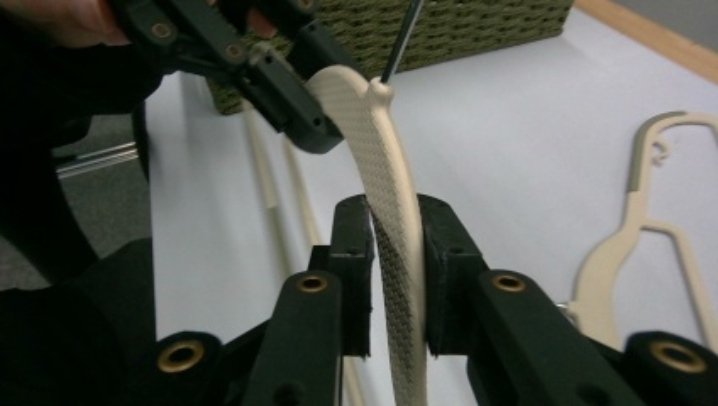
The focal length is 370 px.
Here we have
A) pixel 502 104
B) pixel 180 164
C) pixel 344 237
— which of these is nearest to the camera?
pixel 344 237

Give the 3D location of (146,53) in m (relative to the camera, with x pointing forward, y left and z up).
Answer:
(0.120, 0.069, 0.049)

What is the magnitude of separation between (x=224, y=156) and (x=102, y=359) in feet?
0.63

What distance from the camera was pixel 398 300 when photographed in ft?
0.30

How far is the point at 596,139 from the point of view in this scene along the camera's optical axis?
29.7 cm

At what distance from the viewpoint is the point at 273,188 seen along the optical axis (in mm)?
274

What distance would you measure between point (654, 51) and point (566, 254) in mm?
333

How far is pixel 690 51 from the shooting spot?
41.0cm

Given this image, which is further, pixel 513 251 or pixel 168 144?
pixel 168 144

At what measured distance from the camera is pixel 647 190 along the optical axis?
26.1 centimetres

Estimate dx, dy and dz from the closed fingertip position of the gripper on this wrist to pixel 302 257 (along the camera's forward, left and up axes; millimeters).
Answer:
(124, 45, -29)

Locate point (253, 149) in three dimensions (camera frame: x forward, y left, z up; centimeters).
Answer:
(30.2, 8.6, 4.4)

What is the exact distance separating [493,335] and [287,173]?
241 mm

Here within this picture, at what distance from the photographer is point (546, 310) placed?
0.06 m

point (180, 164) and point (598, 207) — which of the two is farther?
point (180, 164)

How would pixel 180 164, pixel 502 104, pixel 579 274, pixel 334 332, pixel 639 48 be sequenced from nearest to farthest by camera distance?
pixel 334 332 < pixel 579 274 < pixel 180 164 < pixel 502 104 < pixel 639 48

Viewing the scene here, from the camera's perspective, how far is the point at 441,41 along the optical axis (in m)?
0.35

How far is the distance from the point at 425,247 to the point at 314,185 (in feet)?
0.65

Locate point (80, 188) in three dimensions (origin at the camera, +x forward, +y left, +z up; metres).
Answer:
(1.222, 0.929, 0.047)

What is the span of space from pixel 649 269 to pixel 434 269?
0.717ft

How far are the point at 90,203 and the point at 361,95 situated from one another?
138.5cm

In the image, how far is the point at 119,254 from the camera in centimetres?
38.0

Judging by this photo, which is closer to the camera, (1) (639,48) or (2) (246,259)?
(2) (246,259)

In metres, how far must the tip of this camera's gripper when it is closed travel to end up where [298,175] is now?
0.18

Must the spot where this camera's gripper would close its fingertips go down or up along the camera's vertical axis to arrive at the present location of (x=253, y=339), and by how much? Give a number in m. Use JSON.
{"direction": "down", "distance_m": 0.017}

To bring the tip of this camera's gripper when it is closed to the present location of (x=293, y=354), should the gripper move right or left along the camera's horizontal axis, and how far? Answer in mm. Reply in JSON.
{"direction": "left", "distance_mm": 18}

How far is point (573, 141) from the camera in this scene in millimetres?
297
